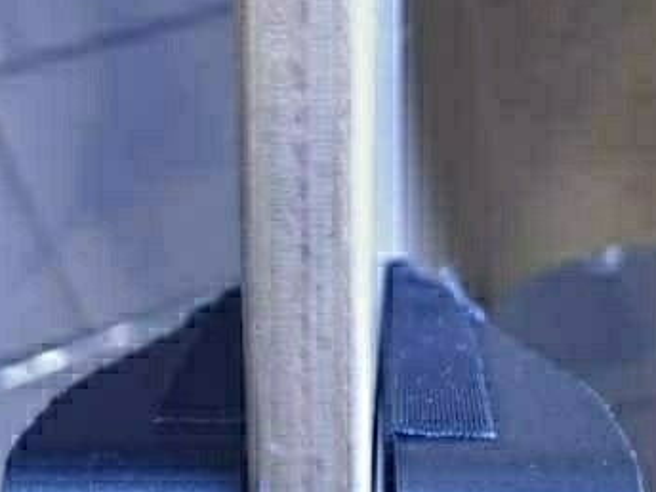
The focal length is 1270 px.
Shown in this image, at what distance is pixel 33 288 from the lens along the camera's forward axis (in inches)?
39.53

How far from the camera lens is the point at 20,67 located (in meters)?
0.917

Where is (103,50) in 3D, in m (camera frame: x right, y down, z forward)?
(-0.163, -0.142, 0.920)

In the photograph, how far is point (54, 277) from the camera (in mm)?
1001

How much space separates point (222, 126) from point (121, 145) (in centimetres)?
7.8

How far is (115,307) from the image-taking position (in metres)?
1.020

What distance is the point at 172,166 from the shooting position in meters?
0.977

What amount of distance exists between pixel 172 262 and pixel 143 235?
33 millimetres

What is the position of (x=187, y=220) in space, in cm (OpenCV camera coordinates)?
(-10.9, -2.0, 98.8)

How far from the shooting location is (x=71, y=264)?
997 millimetres

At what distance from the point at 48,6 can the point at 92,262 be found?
0.208 meters

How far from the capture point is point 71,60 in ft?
3.017

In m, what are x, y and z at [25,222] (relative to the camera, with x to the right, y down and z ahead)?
(-0.234, -0.018, 0.979)

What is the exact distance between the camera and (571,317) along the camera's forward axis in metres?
1.081

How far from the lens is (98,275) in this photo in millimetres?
1004
